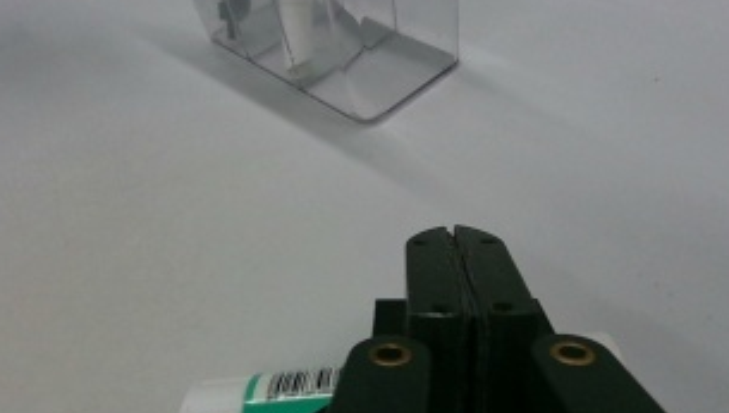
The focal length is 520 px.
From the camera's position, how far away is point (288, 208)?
0.19 m

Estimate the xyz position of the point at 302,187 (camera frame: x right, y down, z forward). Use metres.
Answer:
(-0.022, -0.007, 0.192)

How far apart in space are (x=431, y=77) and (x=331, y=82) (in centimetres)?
4.3

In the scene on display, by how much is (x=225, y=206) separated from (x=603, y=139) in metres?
0.14

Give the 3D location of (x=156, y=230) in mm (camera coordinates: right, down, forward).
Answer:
(-73, 9, 190)

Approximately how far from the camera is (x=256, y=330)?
0.502ft

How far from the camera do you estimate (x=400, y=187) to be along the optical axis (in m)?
0.18

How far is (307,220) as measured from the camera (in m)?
0.18

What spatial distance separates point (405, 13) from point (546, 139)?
6.9 centimetres

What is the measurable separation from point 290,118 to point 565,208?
118 mm

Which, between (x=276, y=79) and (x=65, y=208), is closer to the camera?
(x=65, y=208)

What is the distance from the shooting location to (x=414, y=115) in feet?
0.69

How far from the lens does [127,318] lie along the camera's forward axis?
165 mm

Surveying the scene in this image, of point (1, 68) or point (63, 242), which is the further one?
point (1, 68)

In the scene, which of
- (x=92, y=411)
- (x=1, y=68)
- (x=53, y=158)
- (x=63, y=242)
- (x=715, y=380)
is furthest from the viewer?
(x=1, y=68)

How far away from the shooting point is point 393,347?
7.2 centimetres

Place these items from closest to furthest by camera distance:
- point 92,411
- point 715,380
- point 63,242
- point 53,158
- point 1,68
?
point 715,380 < point 92,411 < point 63,242 < point 53,158 < point 1,68

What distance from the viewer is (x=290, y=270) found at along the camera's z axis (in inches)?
6.55

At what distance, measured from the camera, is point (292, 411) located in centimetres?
9.0

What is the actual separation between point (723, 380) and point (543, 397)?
85 mm

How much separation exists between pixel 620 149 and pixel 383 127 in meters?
0.09

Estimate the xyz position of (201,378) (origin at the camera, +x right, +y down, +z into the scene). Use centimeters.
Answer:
(-4.5, 4.8, 14.6)

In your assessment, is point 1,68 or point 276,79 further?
point 1,68
